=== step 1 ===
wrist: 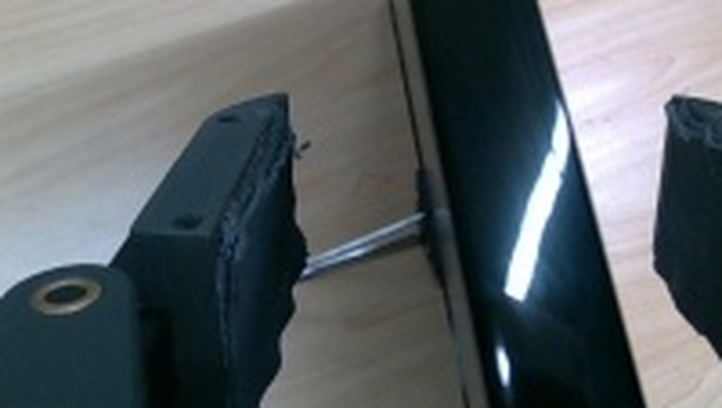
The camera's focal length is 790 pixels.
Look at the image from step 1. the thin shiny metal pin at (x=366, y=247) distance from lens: 366 mm
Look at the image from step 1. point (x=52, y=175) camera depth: 351 mm
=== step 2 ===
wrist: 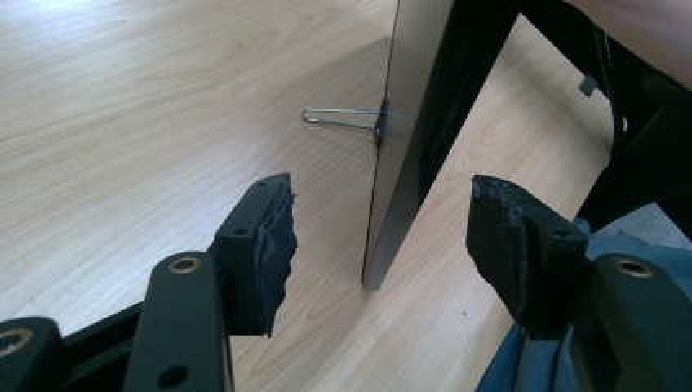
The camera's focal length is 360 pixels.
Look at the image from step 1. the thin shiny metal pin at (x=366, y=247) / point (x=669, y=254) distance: 266 mm
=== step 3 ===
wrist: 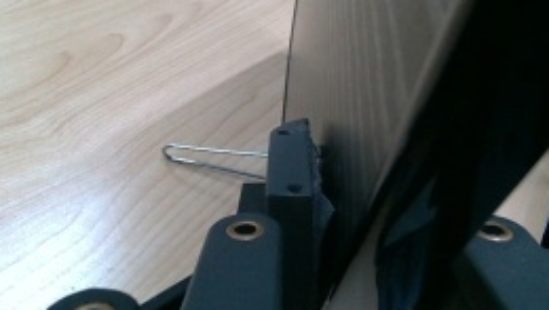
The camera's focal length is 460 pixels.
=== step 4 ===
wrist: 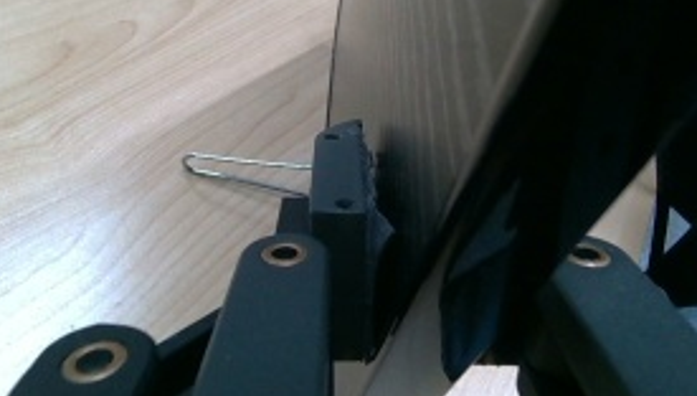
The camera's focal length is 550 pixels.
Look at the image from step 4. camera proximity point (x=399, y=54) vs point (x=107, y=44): Point (x=399, y=54)
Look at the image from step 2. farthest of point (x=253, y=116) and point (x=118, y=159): Point (x=253, y=116)
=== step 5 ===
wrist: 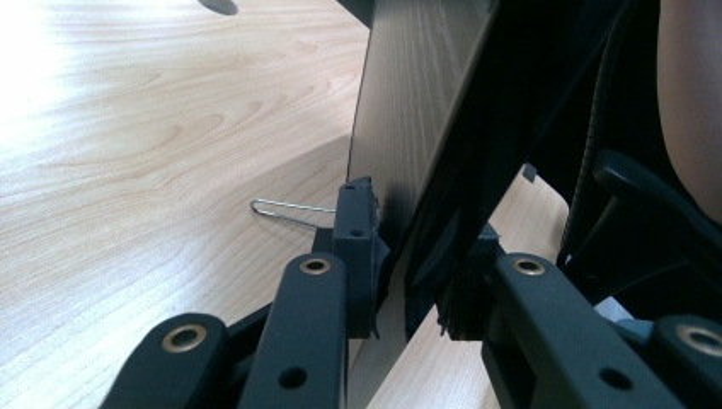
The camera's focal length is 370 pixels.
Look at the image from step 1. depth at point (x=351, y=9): 410 mm
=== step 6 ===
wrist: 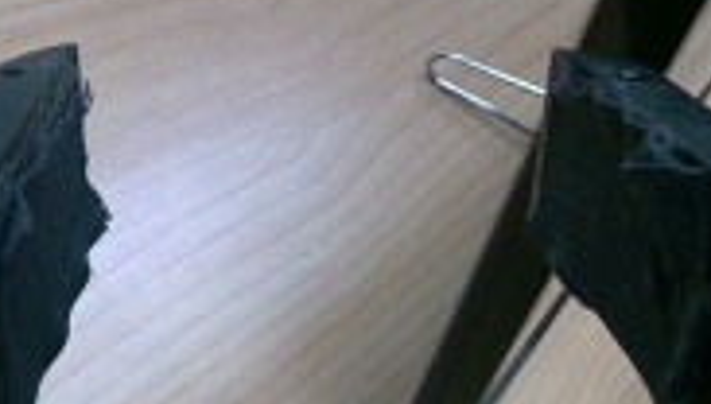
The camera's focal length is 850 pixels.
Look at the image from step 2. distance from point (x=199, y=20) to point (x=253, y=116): 111 mm
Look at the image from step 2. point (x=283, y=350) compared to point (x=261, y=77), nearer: Point (x=283, y=350)
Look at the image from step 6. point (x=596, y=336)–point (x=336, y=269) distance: 91 mm
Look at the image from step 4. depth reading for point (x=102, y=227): 246 mm
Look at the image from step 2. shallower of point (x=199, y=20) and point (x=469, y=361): Point (x=469, y=361)
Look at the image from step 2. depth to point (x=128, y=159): 251 mm
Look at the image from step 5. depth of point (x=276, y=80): 405 mm
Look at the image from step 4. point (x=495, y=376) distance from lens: 299 mm
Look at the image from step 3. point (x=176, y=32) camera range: 354 mm
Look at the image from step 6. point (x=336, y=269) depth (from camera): 257 mm
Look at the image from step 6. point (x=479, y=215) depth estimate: 292 mm
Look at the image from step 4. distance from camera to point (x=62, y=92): 272 mm
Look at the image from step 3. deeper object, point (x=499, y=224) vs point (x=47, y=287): Point (x=47, y=287)
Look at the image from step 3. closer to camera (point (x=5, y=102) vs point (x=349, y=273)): Point (x=349, y=273)
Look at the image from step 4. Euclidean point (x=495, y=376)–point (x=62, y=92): 268 mm
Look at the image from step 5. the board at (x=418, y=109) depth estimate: 83 mm
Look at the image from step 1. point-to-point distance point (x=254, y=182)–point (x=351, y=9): 338 mm
